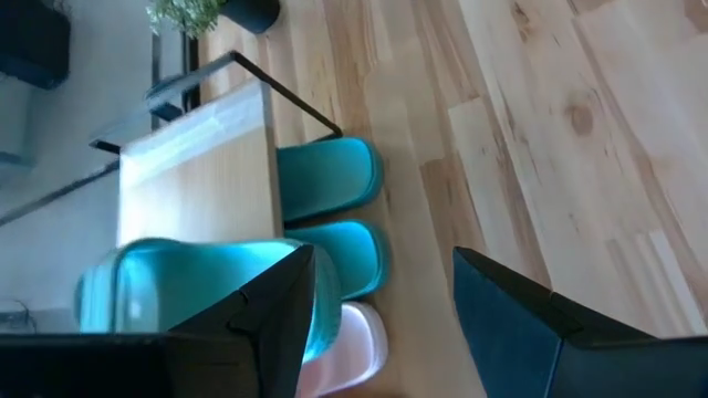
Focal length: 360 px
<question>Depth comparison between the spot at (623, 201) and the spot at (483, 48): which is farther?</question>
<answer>the spot at (483, 48)</answer>
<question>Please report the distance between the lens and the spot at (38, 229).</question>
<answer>241.1 cm</answer>
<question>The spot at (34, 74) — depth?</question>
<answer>263.1 cm</answer>
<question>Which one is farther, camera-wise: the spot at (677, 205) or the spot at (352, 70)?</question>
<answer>the spot at (352, 70)</answer>
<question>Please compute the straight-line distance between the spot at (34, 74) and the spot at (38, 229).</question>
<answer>117.4 cm</answer>
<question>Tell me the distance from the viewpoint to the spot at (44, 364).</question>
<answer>3.4 cm</answer>
